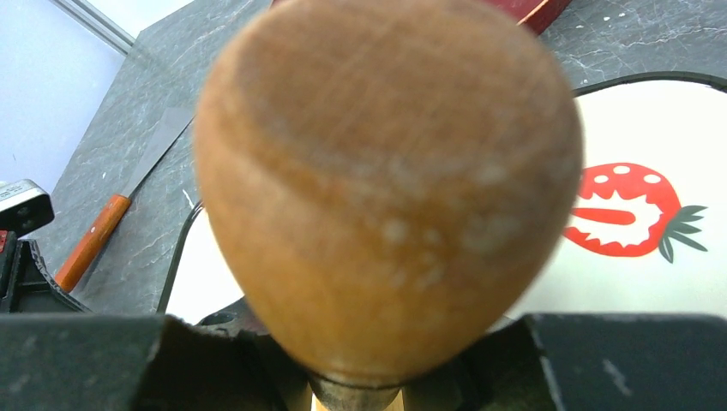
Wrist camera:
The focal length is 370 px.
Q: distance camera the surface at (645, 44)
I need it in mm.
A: 194 mm
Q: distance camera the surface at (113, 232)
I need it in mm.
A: 400 mm
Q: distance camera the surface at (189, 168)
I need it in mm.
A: 377 mm
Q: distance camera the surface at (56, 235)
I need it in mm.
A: 480 mm
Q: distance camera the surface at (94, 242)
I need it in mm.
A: 387 mm
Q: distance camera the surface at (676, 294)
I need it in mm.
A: 142 mm
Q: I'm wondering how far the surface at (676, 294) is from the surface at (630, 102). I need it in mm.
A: 95 mm
